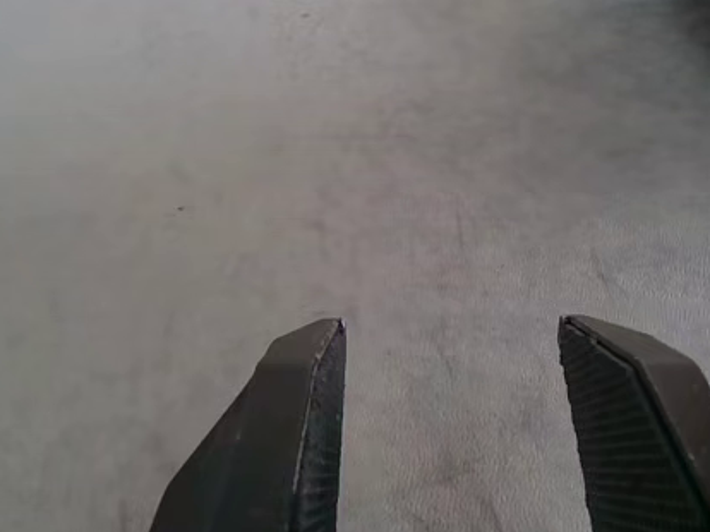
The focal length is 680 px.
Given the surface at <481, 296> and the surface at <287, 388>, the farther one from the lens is the surface at <481, 296>.
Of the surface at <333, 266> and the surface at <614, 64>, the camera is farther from the surface at <614, 64>.
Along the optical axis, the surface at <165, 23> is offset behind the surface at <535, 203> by 6.5 centimetres.
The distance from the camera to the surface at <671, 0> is 20.8 centimetres.
